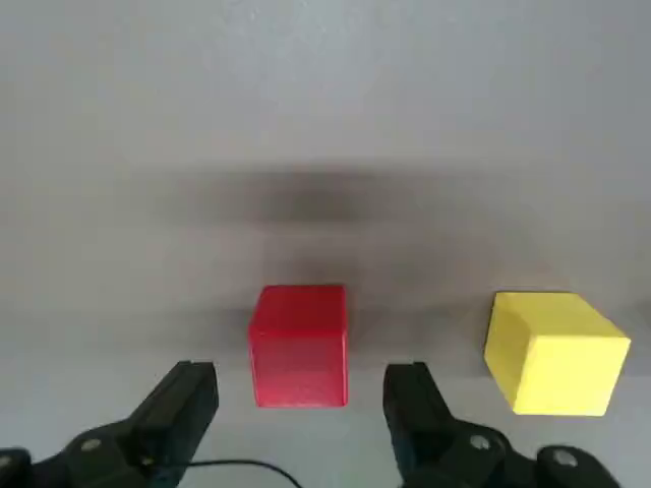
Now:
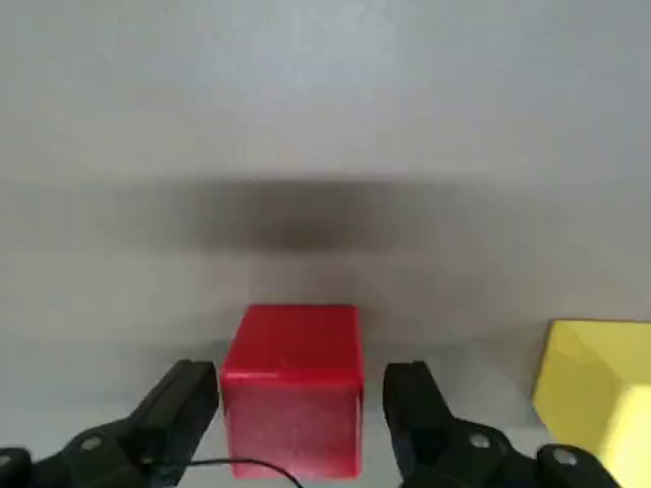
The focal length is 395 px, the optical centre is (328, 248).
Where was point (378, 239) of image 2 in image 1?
[360, 228]
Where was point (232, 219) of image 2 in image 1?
[248, 212]
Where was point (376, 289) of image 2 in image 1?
[358, 266]
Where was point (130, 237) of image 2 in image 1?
[171, 225]
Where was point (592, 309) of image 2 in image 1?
[527, 284]
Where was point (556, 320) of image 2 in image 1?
[497, 292]
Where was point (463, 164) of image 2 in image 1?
[424, 171]
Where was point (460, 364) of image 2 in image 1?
[424, 326]
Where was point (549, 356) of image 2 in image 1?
[493, 320]
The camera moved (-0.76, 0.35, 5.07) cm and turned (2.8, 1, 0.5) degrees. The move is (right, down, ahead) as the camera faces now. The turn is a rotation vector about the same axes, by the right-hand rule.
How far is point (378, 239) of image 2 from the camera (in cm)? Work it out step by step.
In image 1: (360, 228)
Lens distortion: small
Without the rotation = (360, 228) rotated by (-2.8, -1, -0.5) degrees = (353, 247)
Parallax in x = 353 - 378 = -25 px
Pixels from centre = 353 - 328 = 25 px
Depth = (focal length · move right - pixels from centre · move ahead) / parallax = (395 · (-0.76) - 25 · 5.07) / (-25) = (-300.2 - 126.75) / (-25) = -426.95 / (-25) = 17.1 cm
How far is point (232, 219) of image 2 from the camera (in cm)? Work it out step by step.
In image 1: (248, 212)
Lens distortion: small
Without the rotation = (248, 212) rotated by (-2.8, -1, -0.5) degrees = (241, 232)
Parallax in y = 232 - 219 = 13 px
Pixels from centre = 232 - 248 = -16 px
Depth = (focal length · move down - pixels from centre · move ahead) / parallax = (395 · 0.35 - (-16) · 5.07) / 13 = (138.25 - (-81.12)) / 13 = 219.37 / 13 = 16.9 cm
